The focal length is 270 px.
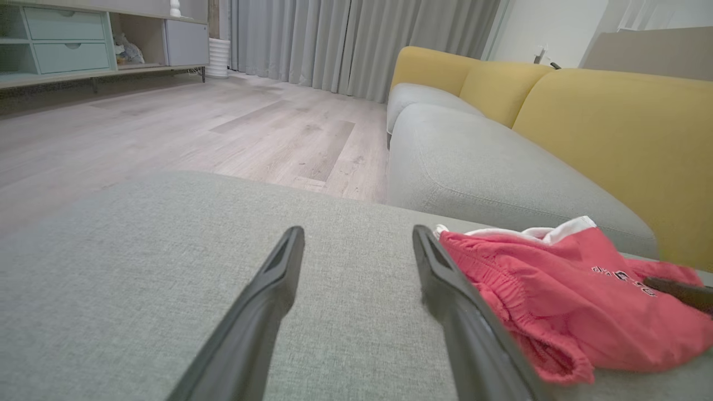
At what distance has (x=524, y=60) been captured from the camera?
2071 mm

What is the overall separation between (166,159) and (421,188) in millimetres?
1077

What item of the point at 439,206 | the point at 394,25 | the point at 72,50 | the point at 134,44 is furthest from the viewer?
the point at 394,25

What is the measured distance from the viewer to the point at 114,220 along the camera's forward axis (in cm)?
23.8

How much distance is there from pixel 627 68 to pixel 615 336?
161.6 centimetres

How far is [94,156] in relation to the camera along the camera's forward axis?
102.2cm

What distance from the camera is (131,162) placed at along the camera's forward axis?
3.408ft

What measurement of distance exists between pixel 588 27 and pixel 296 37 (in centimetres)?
283.5

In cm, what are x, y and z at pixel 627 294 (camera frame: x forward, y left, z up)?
(21.3, -22.2, -6.8)

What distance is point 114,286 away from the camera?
176 mm

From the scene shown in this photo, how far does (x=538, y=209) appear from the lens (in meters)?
0.541

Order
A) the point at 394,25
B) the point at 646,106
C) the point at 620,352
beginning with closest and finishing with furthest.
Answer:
1. the point at 620,352
2. the point at 646,106
3. the point at 394,25

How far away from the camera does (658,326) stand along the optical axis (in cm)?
19.7

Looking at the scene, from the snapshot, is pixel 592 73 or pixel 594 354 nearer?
pixel 594 354

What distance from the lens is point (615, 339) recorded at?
16.2 cm

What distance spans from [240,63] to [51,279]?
152.62 inches

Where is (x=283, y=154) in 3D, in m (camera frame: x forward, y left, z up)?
(1.382, 0.367, 0.293)

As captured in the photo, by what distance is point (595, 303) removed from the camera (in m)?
0.181

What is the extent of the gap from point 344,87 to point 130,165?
283.4 cm

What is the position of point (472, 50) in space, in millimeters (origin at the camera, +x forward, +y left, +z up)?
(3095, -1334, 1870)

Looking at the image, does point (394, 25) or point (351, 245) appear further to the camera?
point (394, 25)

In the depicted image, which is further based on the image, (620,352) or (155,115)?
(155,115)

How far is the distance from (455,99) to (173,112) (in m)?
1.904
